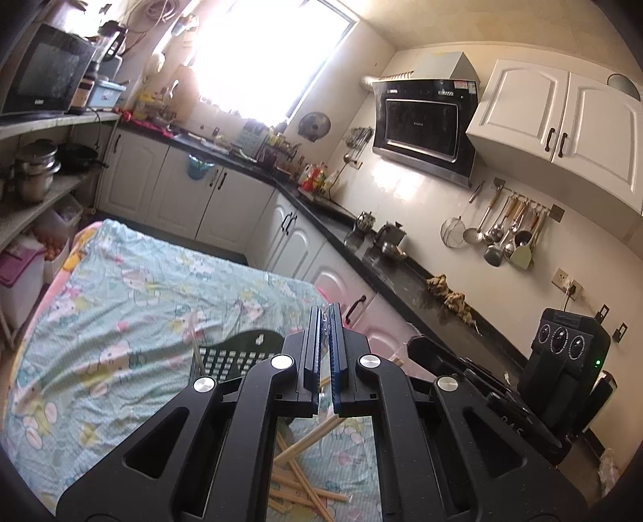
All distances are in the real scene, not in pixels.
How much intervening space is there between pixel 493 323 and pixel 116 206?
2.285 m

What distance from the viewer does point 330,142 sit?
7.300 feet

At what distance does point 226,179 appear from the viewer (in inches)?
59.92

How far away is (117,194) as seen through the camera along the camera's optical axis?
1201mm

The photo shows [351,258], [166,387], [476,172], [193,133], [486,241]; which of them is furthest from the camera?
[193,133]

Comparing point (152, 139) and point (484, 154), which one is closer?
point (484, 154)

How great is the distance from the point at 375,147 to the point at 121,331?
1.841 meters

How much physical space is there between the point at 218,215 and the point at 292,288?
1.123 m

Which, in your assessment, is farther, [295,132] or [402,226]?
[295,132]

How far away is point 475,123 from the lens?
852 millimetres

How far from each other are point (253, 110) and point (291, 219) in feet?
4.088

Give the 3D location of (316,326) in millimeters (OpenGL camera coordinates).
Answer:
(-2, -30, -103)

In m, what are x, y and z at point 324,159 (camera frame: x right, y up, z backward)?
(0.033, 0.934, -2.277)

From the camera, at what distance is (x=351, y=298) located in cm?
88.7

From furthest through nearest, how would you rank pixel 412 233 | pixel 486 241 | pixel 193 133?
pixel 193 133
pixel 412 233
pixel 486 241

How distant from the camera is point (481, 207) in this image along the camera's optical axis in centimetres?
106.6

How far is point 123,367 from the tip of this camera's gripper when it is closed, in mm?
355

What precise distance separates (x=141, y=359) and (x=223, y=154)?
1552mm

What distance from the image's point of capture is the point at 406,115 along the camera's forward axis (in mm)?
1340

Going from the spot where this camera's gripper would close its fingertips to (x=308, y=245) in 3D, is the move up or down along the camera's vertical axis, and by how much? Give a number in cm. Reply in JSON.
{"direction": "up", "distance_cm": 8.6}

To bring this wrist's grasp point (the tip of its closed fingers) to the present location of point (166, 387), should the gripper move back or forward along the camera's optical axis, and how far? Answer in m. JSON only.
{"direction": "forward", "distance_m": 0.155}

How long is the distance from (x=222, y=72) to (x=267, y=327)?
2.134 m

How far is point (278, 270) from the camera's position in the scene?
1392 mm

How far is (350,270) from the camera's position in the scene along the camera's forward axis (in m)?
0.934

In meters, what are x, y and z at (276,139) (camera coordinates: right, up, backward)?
(-0.388, 1.010, -1.960)

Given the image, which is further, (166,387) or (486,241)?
(486,241)

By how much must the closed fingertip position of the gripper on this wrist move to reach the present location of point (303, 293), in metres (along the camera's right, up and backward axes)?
(-0.058, -0.087, -0.668)
